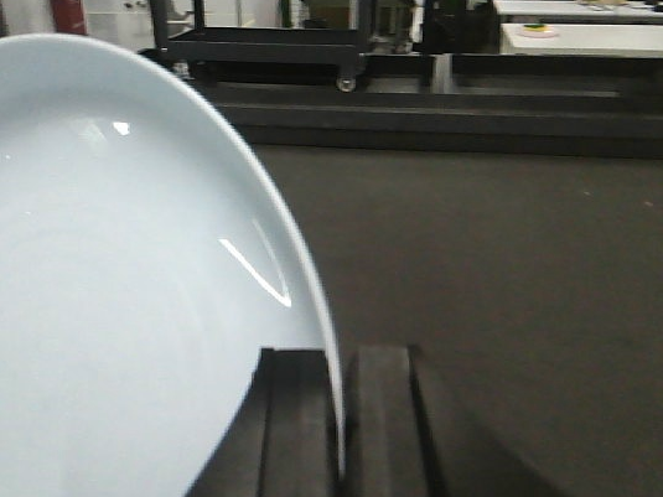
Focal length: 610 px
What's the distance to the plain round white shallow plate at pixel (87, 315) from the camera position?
It's about 6.7 inches away.
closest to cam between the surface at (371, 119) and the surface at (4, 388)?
Going with the surface at (4, 388).
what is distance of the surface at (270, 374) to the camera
It's 3.9 inches away.
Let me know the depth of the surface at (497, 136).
The camera is 44.4 inches from the surface at (497, 136).
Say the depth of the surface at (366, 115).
Its depth is about 44.8 inches.
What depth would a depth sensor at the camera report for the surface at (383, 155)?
Roughly 46.0 inches from the viewpoint.
